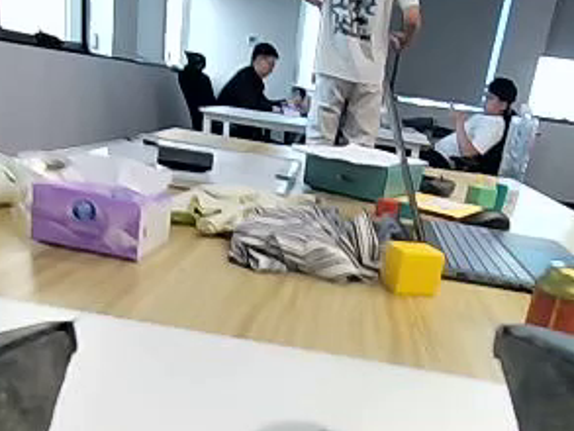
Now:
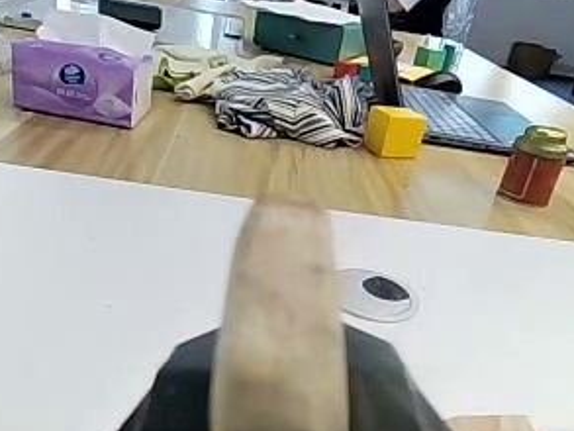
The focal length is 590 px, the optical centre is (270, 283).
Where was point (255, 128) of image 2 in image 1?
[264, 262]
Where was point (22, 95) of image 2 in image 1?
[38, 228]
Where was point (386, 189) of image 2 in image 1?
[389, 327]
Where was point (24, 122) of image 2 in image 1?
[32, 253]
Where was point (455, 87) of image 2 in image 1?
[502, 224]
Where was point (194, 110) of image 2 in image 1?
[213, 244]
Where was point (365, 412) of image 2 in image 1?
on the gripper
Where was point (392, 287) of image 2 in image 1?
out of view
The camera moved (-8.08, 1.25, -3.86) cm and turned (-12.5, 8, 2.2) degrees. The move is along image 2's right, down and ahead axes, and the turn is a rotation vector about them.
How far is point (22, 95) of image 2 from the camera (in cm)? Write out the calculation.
In image 1: (38, 228)
Lens distortion: small
With the camera's turn undone = (38, 228) rotated by (12.5, -8, -2.2) degrees = (-82, 96)
Disparity in x = -82 − 22 = -104 px
Pixels from centre = -82 − 270 = -352 px
Depth = (focal length × move right − pixels from centre × move ahead) / disparity = (590 × (-8.08) − (-352) × (-3.86)) / (-104) = (-4767.2 − 1358.72) / (-104) = -6125.92 / (-104) = 58.9 cm
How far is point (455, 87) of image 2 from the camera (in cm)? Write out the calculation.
In image 1: (502, 224)
Lens distortion: small
With the camera's turn undone = (502, 224) rotated by (12.5, -8, -2.2) degrees = (415, 87)
Disparity in x = 415 − 455 = -40 px
Pixels from centre = 415 − 270 = 145 px
Depth = (focal length × move right − pixels from centre × move ahead) / disparity = (590 × (-8.08) − 145 × (-3.86)) / (-40) = (-4767.2 − (-559.7)) / (-40) = -4207.5 / (-40) = 105.2 cm
